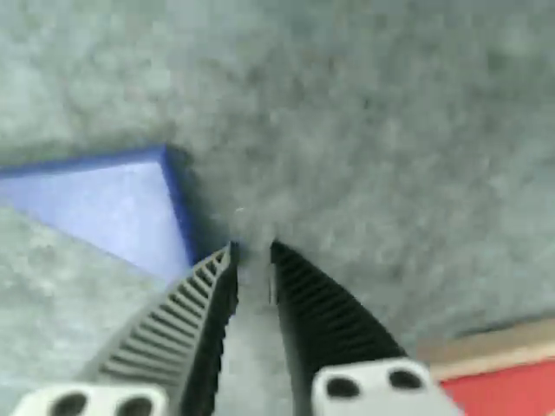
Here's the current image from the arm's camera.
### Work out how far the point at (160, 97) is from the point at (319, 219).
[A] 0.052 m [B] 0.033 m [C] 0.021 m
[A] 0.052 m

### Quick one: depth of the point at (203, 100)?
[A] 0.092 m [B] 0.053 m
[A] 0.092 m

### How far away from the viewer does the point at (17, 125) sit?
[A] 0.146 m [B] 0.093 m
[B] 0.093 m

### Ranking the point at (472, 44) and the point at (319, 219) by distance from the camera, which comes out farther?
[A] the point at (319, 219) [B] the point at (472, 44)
[A] the point at (319, 219)

